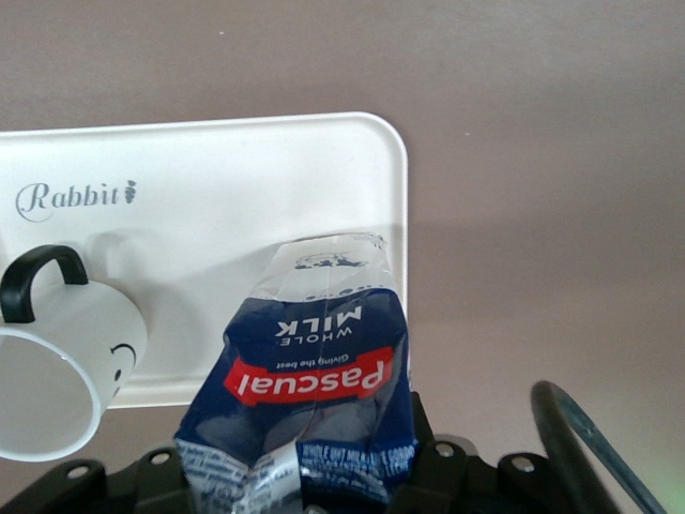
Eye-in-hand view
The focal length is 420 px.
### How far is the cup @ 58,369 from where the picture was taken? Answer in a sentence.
It's 30.7 cm away.

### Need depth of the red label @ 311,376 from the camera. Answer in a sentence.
Its depth is about 12.9 cm.

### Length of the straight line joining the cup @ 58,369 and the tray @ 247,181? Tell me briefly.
About 20.1 cm apart.

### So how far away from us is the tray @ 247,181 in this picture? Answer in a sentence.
It's 29.0 cm away.

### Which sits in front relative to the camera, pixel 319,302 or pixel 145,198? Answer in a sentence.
Pixel 319,302 is nearer.

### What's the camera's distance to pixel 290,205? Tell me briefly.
Close to 29.6 cm.

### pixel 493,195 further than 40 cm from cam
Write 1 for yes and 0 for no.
0

